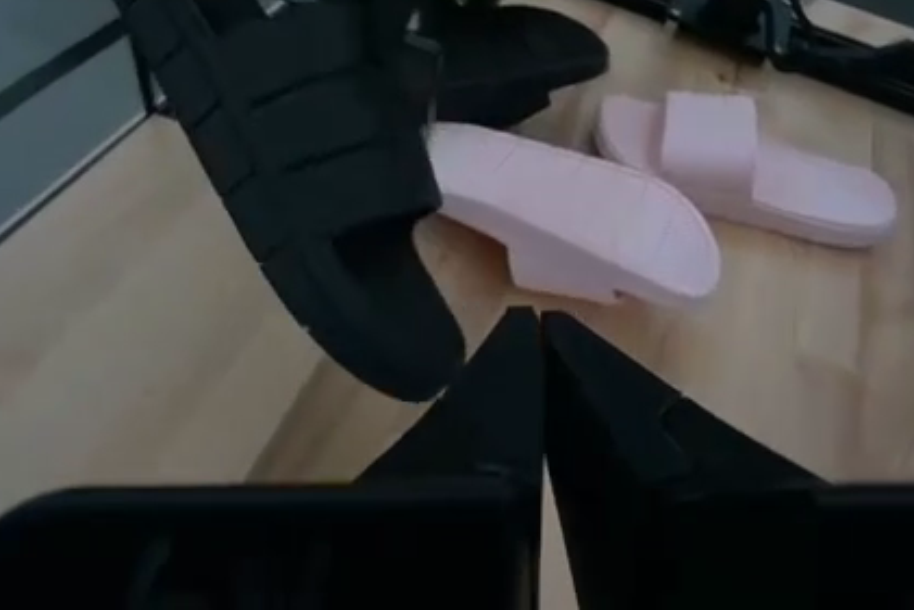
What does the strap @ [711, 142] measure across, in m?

0.071m

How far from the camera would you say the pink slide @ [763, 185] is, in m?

0.563m

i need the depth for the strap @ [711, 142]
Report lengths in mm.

552mm

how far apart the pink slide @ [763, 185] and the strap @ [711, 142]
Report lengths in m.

0.058m

